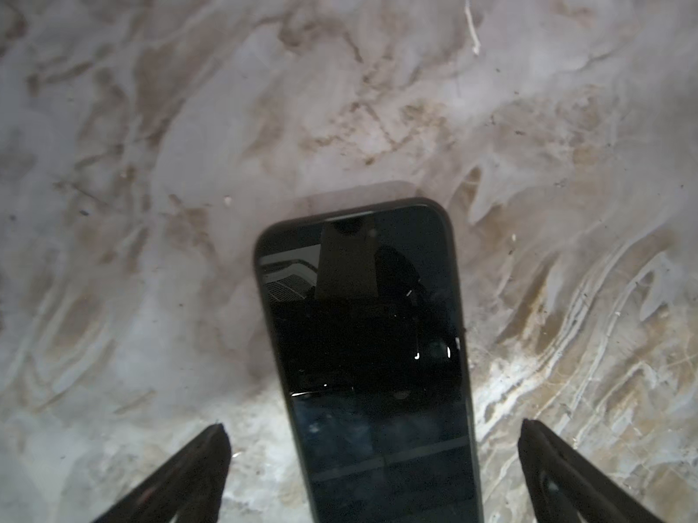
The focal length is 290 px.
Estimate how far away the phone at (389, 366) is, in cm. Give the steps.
Real size ~ 7.6 cm
Opposite edges: (281, 381), (465, 357)
Size in pixels = sqrt((465 - 281)**2 + (381 - 357)**2) = 186 px
Distance = focal length * real size / size in pixels = 290 * 7.6 / 186 = 11.8 cm
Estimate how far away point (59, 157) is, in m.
0.104
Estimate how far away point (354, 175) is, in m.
0.115
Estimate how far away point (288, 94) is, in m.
0.108
